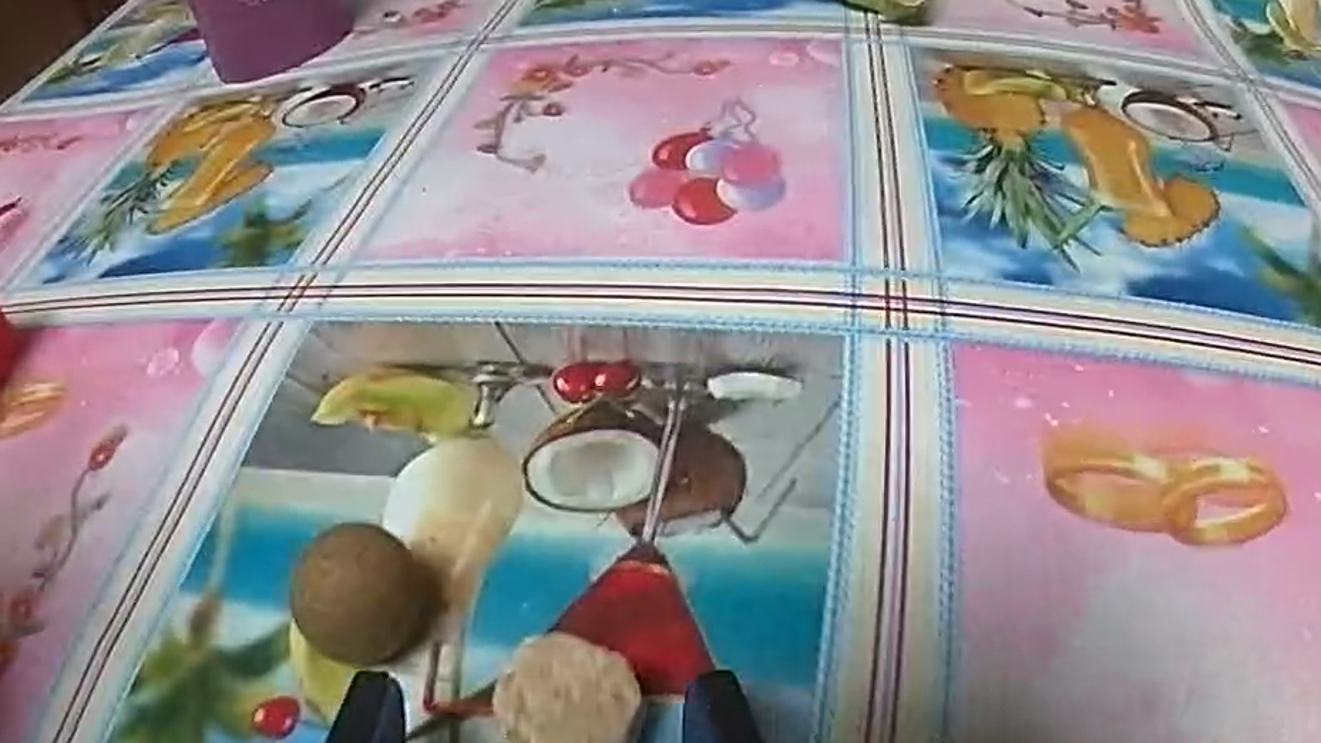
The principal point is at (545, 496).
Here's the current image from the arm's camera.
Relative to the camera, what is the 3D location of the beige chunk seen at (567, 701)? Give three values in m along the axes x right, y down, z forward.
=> (0.004, 0.031, 0.120)
